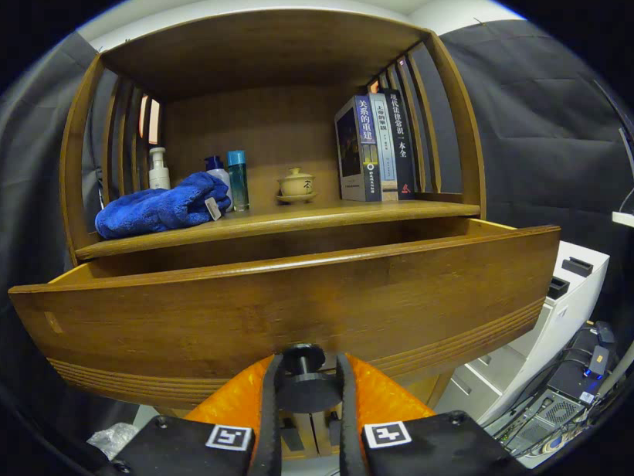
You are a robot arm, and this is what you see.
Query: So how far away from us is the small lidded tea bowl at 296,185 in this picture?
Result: 54.6 cm
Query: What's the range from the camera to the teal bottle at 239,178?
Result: 52.5 cm
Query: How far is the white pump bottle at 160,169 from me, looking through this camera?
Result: 46.7 cm
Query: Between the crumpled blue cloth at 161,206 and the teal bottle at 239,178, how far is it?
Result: 27.6 cm
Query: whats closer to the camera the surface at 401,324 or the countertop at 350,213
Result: The surface at 401,324
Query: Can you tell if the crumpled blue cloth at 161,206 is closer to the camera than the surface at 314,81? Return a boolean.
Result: True
